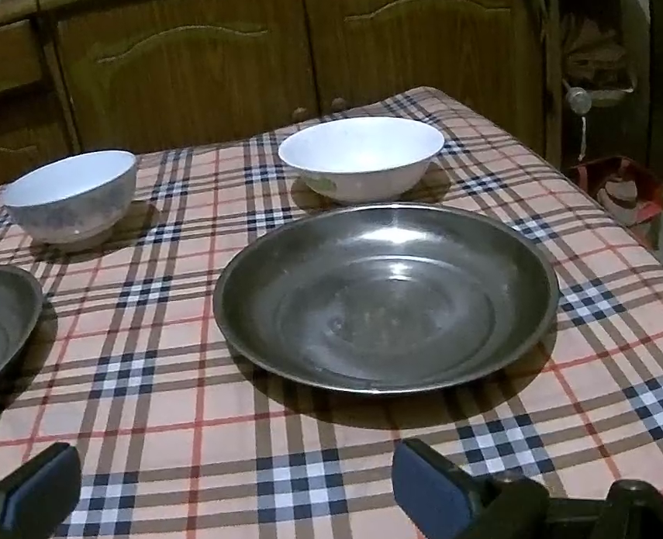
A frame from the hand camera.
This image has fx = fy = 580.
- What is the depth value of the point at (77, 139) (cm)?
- approximately 82.9 cm
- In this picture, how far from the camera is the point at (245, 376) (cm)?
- approximately 32.7 cm
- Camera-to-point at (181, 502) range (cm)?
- approximately 25.0 cm
